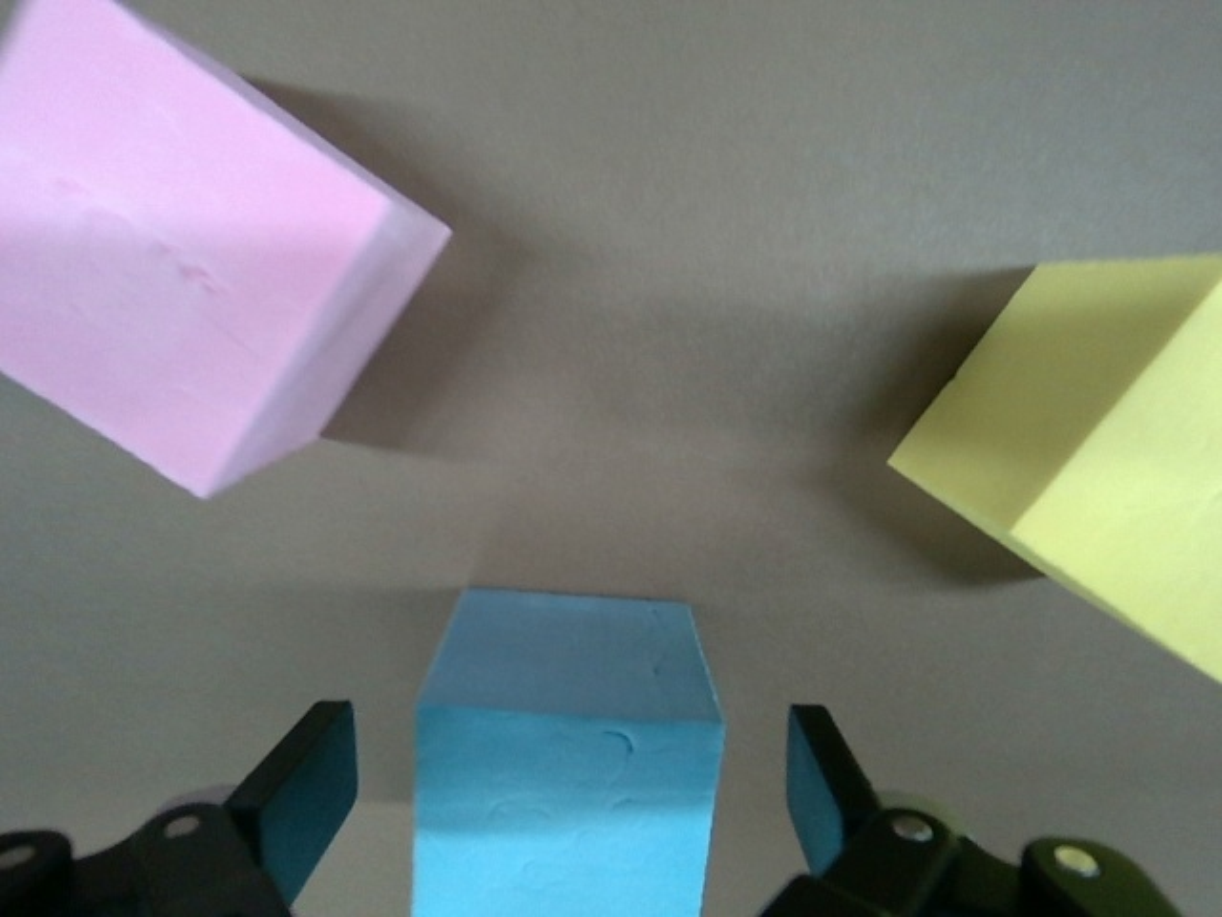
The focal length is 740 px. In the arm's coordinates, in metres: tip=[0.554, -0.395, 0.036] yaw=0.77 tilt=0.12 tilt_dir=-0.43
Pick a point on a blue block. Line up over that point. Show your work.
Blue block: pixel (569, 734)
Going straight down, the gripper lands at: (570, 746)
Offset right in the picture ~ 0.001 m
Offset up in the picture ~ 0.016 m
Picture right, in the arm's axes = (cos(yaw), sin(yaw)) = (cos(0.77), sin(0.77)) = (0.718, 0.696)
Picture up, in the arm's axes = (-sin(yaw), cos(yaw)) = (-0.696, 0.718)
Move = offset right * picture right + offset up * picture up = 0.001 * (0.718, 0.696) + 0.016 * (-0.696, 0.718) = (-0.010, 0.012) m
New position = tip + move = (0.554, -0.395) + (-0.010, 0.012) = (0.544, -0.383) m
Distance to move = sqrt((-0.010)**2 + 0.012**2) = 0.016 m
Lined up to begin with (within 0.02 m)? 0.016 < 0.02, so yes
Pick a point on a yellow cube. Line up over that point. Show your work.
Yellow cube: pixel (1072, 440)
Going straight down, the gripper lands at: (570, 746)
Offset right in the picture ~ 0.096 m
Offset up in the picture ~ 0.070 m
Picture right, in the arm's axes = (cos(yaw), sin(yaw)) = (cos(0.77), sin(0.77)) = (0.718, 0.696)
Picture up, in the arm's axes = (-sin(yaw), cos(yaw)) = (-0.696, 0.718)
Move = offset right * picture right + offset up * picture up = 0.096 * (0.718, 0.696) + 0.070 * (-0.696, 0.718) = (0.020, 0.117) m
New position = tip + move = (0.554, -0.395) + (0.020, 0.117) = (0.574, -0.278) m
Distance to move = sqrt(0.020**2 + 0.117**2) = 0.119 m
Lined up to begin with (within 0.02 m)? 0.119 >= 0.02, so no
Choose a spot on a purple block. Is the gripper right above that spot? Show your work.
Purple block: pixel (205, 268)
Going straight down, the gripper lands at: (570, 746)
Offset right in the picture ~ -0.056 m
Offset up in the picture ~ 0.103 m
Picture right, in the arm's axes = (cos(yaw), sin(yaw)) = (cos(0.77), sin(0.77)) = (0.718, 0.696)
Picture up, in the arm's axes = (-sin(yaw), cos(yaw)) = (-0.696, 0.718)
Move = offset right * picture right + offset up * picture up = -0.056 * (0.718, 0.696) + 0.103 * (-0.696, 0.718) = (-0.112, 0.035) m
New position = tip + move = (0.554, -0.395) + (-0.112, 0.035) = (0.442, -0.360) m
Distance to move = sqrt((-0.112)**2 + 0.035**2) = 0.117 m
Lined up (within 0.02 m)? 0.117 >= 0.02, so no
